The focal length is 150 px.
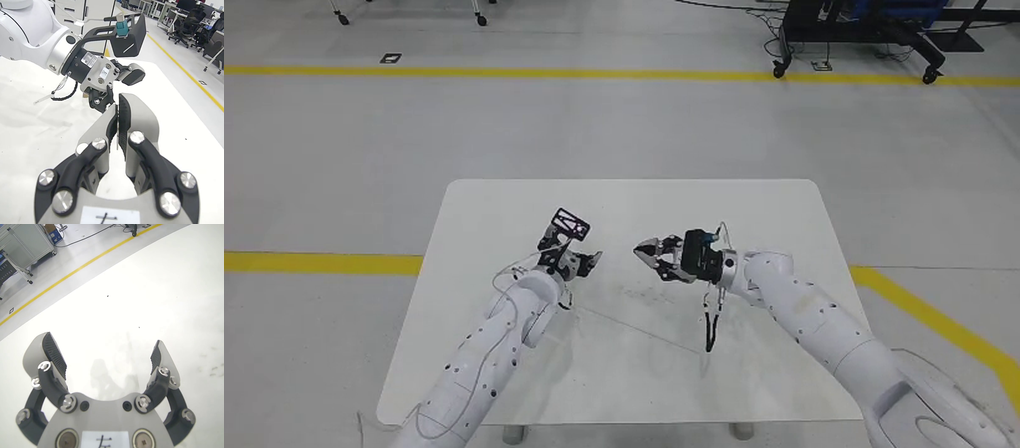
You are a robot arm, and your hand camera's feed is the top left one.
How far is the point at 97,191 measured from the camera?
23.3 cm

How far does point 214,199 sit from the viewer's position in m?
0.261

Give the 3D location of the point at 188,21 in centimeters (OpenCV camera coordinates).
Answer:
(222.3, -259.2, 390.6)

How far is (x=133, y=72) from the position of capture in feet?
1.022

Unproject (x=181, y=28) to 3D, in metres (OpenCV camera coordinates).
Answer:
(2.058, -2.446, 4.047)

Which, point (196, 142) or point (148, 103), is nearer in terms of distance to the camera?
point (196, 142)

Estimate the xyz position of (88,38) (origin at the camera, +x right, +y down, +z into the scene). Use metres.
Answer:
(-0.034, -0.113, 0.214)

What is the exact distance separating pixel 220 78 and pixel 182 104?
9.695 feet

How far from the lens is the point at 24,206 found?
202mm

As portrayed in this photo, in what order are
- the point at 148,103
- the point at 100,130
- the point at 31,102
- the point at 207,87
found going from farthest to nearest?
the point at 207,87 > the point at 148,103 > the point at 31,102 > the point at 100,130

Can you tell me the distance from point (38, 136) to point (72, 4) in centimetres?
223.4

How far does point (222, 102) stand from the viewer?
2.021 m

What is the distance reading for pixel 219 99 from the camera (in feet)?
6.810

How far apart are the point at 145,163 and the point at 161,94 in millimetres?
439

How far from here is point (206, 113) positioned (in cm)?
175.3

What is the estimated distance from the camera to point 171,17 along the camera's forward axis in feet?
14.908

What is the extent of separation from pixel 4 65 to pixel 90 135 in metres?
0.505

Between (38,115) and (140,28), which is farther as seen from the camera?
(38,115)

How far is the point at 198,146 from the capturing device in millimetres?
348

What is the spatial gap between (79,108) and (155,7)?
6478 millimetres

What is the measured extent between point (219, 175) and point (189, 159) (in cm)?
6.7

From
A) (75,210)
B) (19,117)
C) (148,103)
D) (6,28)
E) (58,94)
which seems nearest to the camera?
(75,210)

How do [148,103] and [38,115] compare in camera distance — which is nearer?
[38,115]
